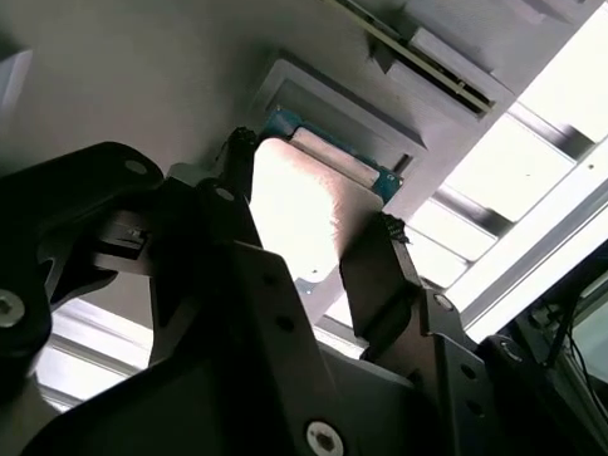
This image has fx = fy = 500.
How far is the surface at (329, 241) from where the picture was taken (centimeters)?
15.5
Along the viewing direction, how far away is the surface at (162, 77) (centimeters)?
15.9
Distance between the surface at (109, 320) and the surface at (329, 241) please
In centimeters, please.
12.7
How much distance separates the camera from the surface at (505, 359) (centimeters)?
10.7
